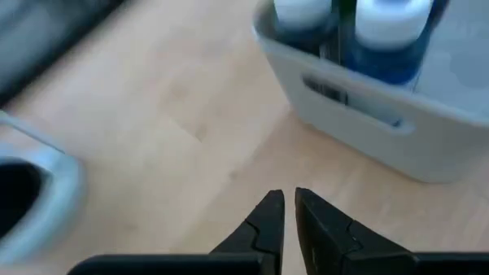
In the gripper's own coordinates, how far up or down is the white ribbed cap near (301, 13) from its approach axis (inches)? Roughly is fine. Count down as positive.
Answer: -3
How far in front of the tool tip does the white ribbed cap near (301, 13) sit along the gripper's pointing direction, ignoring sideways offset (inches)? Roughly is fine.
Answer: 2
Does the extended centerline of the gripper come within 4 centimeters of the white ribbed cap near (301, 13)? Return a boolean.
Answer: False
